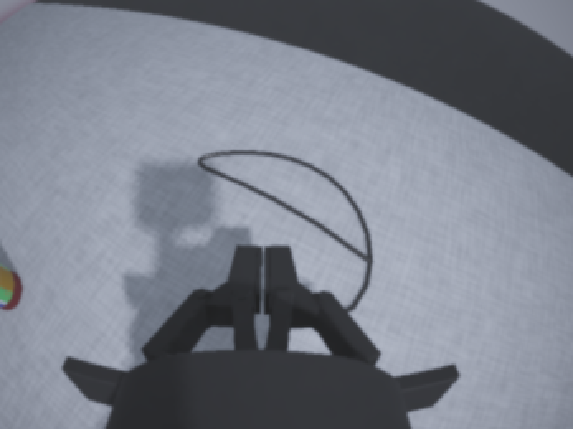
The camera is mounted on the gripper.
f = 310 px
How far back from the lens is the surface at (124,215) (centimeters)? About 26.8cm from the camera.
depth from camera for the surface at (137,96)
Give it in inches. Around 13.4in.
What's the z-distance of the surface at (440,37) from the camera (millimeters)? Looks like 2120mm.
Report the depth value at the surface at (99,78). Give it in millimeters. It's 356mm away.
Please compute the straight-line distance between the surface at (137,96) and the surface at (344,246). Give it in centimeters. Roughly 31.0cm in a straight line.
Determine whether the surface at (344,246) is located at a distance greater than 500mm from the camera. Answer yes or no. no
